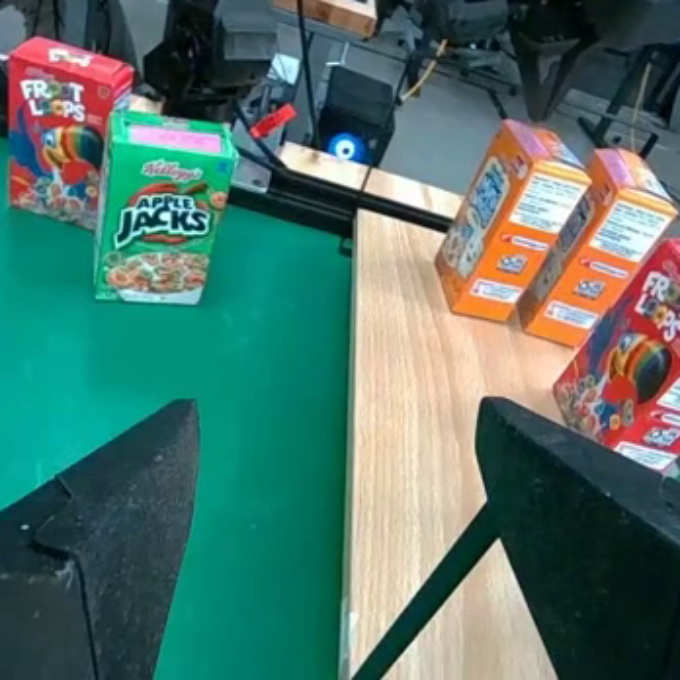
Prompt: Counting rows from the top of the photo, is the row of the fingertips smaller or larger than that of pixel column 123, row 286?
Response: The row number is larger for the fingertips.

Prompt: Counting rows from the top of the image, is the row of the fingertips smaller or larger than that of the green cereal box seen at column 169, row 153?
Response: The row number is larger for the fingertips.

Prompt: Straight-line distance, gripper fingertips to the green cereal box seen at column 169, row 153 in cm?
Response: The separation between the fingertips and the green cereal box seen at column 169, row 153 measures 30.1 cm.

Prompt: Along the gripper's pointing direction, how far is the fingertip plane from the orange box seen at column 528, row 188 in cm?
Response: The approach depth from the fingertips to the orange box seen at column 528, row 188 is about 30.6 cm.

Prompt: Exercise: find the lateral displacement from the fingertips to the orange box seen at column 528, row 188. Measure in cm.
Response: Centering the tool tip on the orange box seen at column 528, row 188 calls for a sideways translation of 13.6 cm to the right.

